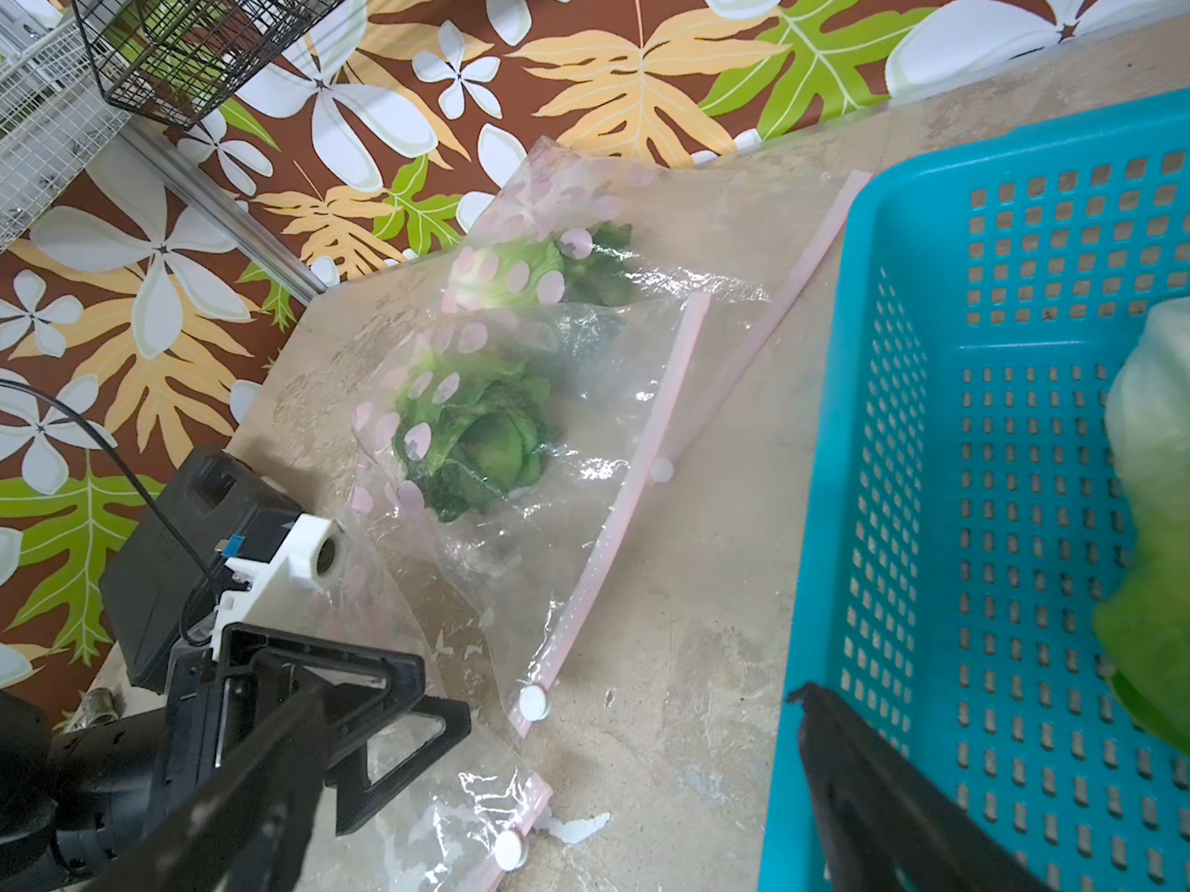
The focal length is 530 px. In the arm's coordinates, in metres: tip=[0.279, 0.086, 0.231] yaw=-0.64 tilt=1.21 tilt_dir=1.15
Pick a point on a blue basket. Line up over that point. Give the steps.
Blue basket: pixel (1016, 247)
Spot straight below the gripper: (801, 822)
Gap right in the picture ≈ 0.171 m
Gap up in the picture ≈ 0.209 m
Picture right, in the arm's axes = (cos(yaw), sin(yaw)) = (cos(-0.64), sin(-0.64)) = (0.802, -0.597)
Picture up, in the arm's axes = (-sin(yaw), cos(yaw)) = (0.597, 0.802)
Move = gap right · picture right + gap up · picture up = 0.171 · (0.802, -0.597) + 0.209 · (0.597, 0.802) = (0.262, 0.066) m
New position = tip + move = (0.279, 0.086) + (0.262, 0.066) = (0.541, 0.152) m
Distance to move = √(0.262² + 0.066²) = 0.270 m
Lined up before the move (within 0.02 m)? 0.270 ≥ 0.02, so no
